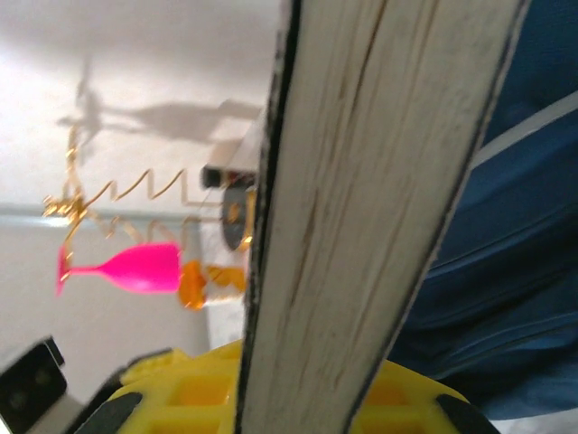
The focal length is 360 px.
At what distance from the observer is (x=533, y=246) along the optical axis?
0.611ft

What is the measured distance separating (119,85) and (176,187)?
1.151ft

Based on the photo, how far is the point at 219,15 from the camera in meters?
0.470

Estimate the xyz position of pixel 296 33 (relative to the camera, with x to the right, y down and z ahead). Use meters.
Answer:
(0.001, -0.024, 0.045)

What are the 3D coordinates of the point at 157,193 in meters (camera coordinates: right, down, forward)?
(-0.322, -0.066, 0.870)

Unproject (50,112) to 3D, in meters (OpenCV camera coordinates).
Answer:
(-0.377, -0.170, 0.556)

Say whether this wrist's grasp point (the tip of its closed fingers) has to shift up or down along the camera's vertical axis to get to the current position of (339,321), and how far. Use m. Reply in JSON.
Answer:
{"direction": "up", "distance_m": 0.021}

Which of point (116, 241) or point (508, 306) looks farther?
point (116, 241)

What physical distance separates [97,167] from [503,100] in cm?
73.3

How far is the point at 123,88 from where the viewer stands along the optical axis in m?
0.547

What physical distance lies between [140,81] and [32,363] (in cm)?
44.9

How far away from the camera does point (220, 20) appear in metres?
0.478

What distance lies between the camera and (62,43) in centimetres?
45.5

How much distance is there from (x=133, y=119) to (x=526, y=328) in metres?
0.633

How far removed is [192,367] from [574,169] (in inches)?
7.62

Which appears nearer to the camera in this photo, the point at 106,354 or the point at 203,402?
the point at 203,402

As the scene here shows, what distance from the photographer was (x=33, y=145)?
616mm

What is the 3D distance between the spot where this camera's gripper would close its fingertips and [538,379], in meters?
0.162

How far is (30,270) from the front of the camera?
0.808 meters

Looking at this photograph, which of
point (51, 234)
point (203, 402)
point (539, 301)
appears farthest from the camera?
point (51, 234)

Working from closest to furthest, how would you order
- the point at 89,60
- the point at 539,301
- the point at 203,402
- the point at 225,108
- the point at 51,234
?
the point at 203,402, the point at 539,301, the point at 89,60, the point at 225,108, the point at 51,234

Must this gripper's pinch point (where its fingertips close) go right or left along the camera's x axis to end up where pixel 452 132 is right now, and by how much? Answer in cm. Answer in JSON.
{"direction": "right", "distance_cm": 2.1}

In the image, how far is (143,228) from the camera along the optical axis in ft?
3.176

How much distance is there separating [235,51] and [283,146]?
54.5 cm

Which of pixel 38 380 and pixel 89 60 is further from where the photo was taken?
pixel 89 60

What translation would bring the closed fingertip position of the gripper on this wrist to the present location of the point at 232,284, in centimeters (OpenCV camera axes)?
(-10.7, 8.6, 58.1)

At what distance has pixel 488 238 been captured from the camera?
0.201m
